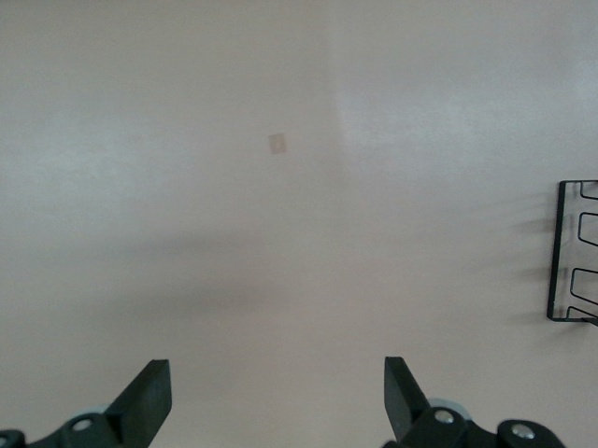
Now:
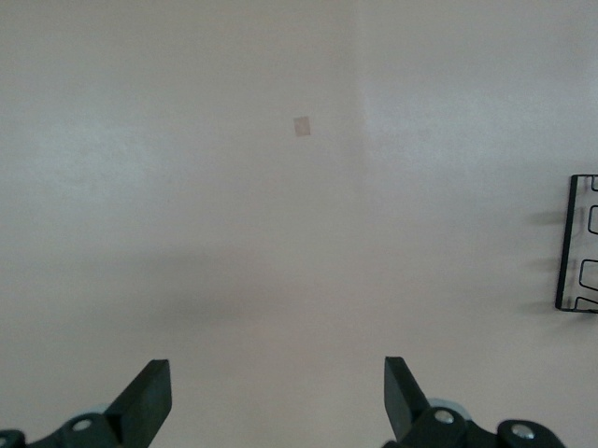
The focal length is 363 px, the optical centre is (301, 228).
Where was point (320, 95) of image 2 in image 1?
[295, 111]
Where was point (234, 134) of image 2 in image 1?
[209, 155]
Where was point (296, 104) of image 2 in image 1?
[270, 121]
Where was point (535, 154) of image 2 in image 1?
[521, 161]
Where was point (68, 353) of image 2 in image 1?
[57, 381]
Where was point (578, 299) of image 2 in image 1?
[570, 308]
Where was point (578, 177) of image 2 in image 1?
[566, 183]
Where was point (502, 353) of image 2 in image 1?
[493, 364]
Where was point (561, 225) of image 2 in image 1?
[550, 233]
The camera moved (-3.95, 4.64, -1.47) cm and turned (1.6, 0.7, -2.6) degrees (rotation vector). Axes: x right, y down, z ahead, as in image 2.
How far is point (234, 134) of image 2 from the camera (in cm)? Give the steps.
Same point in image 1: (209, 155)
Lens distortion: small
Corrected for the turn = (209, 155) rotated by (-1.6, -0.7, 2.6) degrees = (208, 161)
Disparity in y = 161 − 134 = 27 px
Pixels from centre = 161 − 228 = -67 px
Depth = (focal length × move down − pixels from centre × move ahead) / disparity = (363 × 4.64 − (-67) × (-1.47)) / 27 = (1684.32 − 98.49) / 27 = 1585.83 / 27 = 58.7 cm
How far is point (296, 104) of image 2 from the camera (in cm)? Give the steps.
Same point in image 1: (270, 121)
Lens distortion: small
Corrected for the turn = (270, 121) rotated by (-1.6, -0.7, 2.6) degrees = (270, 130)
Disparity in x = 270 − 296 = -26 px
Pixels from centre = 270 − 301 = -31 px
Depth = (focal length × move right − pixels from centre × move ahead) / disparity = (363 × (-3.95) − (-31) × (-1.47)) / (-26) = (-1433.85 − 45.57) / (-26) = -1479.42 / (-26) = 56.9 cm
